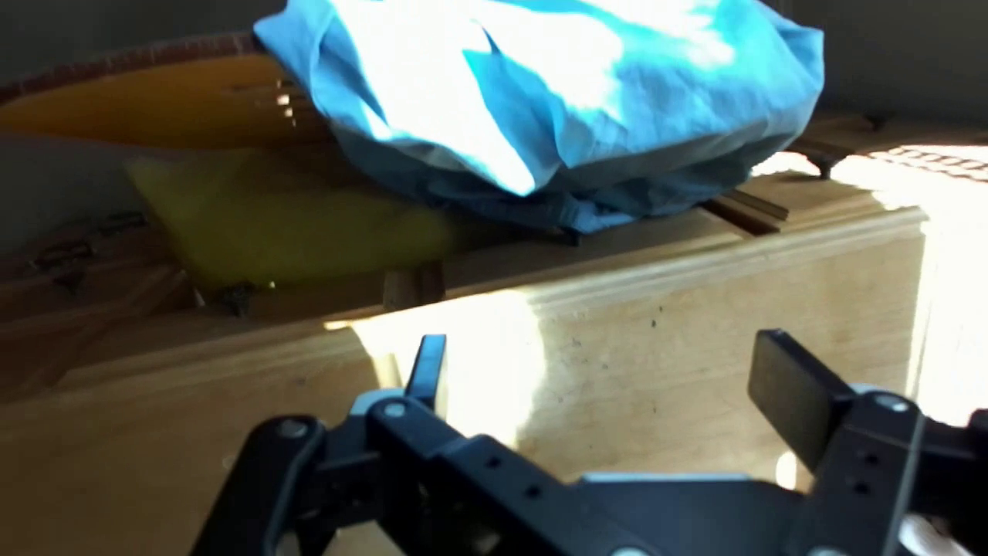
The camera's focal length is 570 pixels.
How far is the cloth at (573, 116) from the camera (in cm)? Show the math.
True size ≈ 24.9 cm
Edges: (325, 116), (809, 116)
Size in pixels = 809 − 325 = 484 px
Depth = focal length × true size ÷ size in pixels = 570 × 24.9 ÷ 484 = 29.3 cm
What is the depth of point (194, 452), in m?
0.36
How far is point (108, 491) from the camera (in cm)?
36.5
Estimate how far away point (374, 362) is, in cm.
36.3
